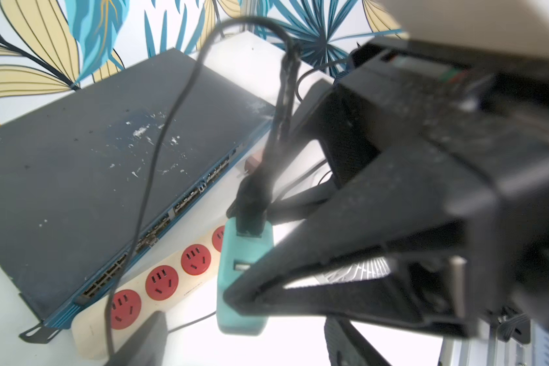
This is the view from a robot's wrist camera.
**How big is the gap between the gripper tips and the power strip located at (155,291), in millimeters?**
194

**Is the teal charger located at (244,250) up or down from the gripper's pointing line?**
up

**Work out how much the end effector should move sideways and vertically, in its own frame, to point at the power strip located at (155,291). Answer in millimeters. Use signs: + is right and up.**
[-103, -118]

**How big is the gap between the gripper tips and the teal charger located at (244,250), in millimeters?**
27

